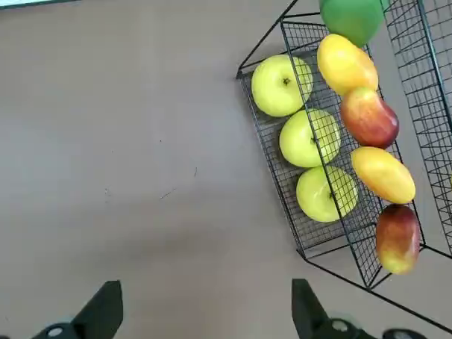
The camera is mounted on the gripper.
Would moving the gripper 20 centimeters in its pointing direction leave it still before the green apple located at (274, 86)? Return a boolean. true
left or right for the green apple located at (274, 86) Right, no doubt.
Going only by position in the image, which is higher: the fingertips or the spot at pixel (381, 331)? The fingertips are higher in the image.
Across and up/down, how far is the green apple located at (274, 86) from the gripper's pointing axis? You'd move 9.3 centimeters to the right and 17.7 centimeters up.
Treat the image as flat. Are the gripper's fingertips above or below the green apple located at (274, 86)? The gripper's fingertips appear below the green apple located at (274, 86) in the image.
